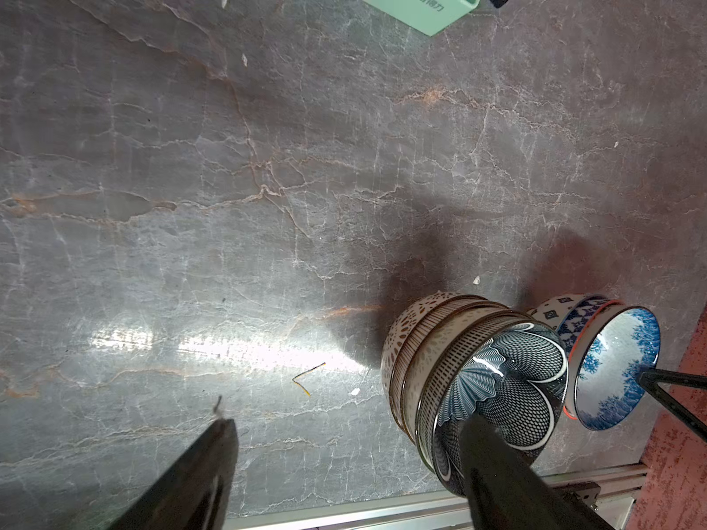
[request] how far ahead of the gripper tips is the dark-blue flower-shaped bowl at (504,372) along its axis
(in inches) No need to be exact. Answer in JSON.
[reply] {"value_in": 4}
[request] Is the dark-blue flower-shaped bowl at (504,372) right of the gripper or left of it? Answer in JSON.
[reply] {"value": "right"}
